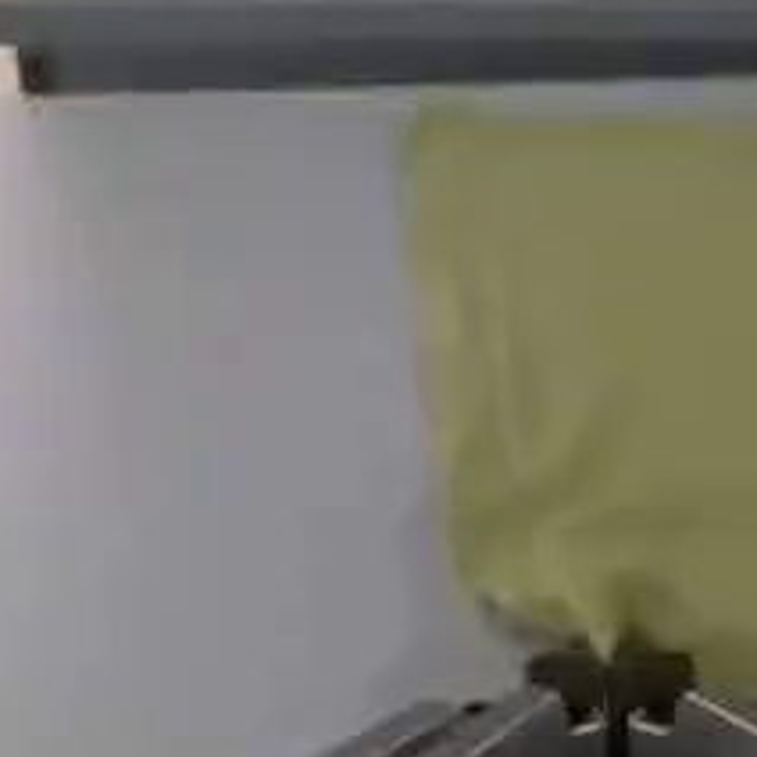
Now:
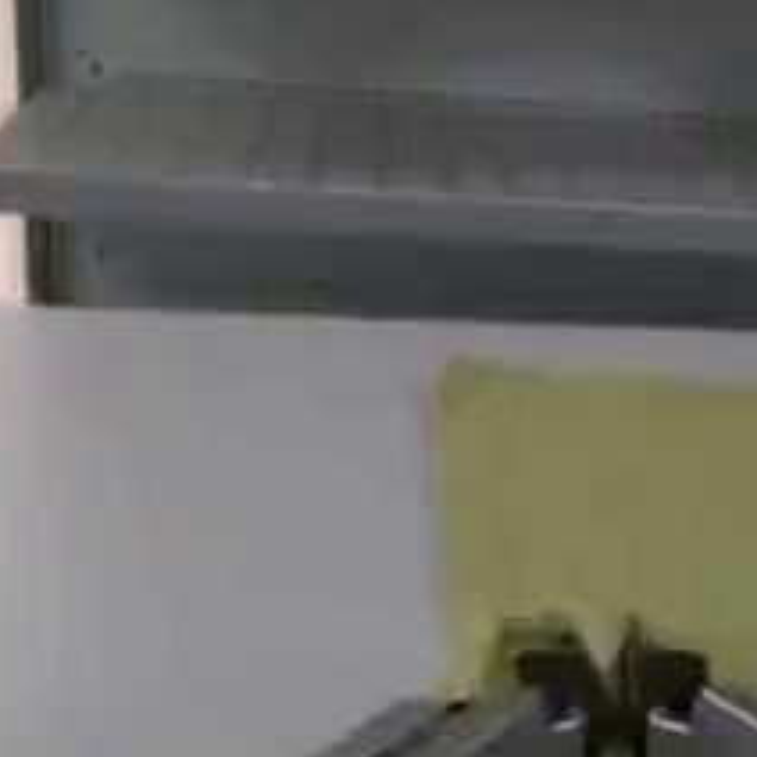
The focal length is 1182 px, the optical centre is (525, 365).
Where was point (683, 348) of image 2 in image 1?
[628, 95]
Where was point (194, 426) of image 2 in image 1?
[207, 171]
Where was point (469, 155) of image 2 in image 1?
out of view
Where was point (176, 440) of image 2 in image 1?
[194, 182]
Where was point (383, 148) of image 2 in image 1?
out of view
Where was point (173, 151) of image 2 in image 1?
out of view
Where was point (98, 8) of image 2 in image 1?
out of view
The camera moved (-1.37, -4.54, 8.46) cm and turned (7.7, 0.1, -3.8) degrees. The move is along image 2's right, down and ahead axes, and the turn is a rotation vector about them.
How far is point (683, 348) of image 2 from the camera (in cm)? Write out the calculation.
Match in image 1: (628, 95)
Lens distortion: small
With the camera's turn undone = (628, 95) rotated by (-7.7, -0.1, 3.8) degrees = (636, 265)
Shift in y = 265 − 348 = -83 px
Pixels from centre = 265 − 365 = -100 px
Depth = (focal length × move down − pixels from centre × move ahead) ÷ shift = (1182 × (-4.54) − (-100) × 8.46) ÷ (-83) = (-5366.28 − (-846)) ÷ (-83) = -4520.28 ÷ (-83) = 54.5 cm
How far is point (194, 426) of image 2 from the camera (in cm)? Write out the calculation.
Match in image 1: (207, 171)
Lens distortion: small
With the camera's turn undone = (207, 171) rotated by (-7.7, -0.1, 3.8) degrees = (217, 311)
Shift in y = 311 − 426 = -115 px
Pixels from centre = 311 − 365 = -54 px
Depth = (focal length × move down − pixels from centre × move ahead) ÷ shift = (1182 × (-4.54) − (-54) × 8.46) ÷ (-115) = (-5366.28 − (-456.84)) ÷ (-115) = -4909.44 ÷ (-115) = 42.7 cm
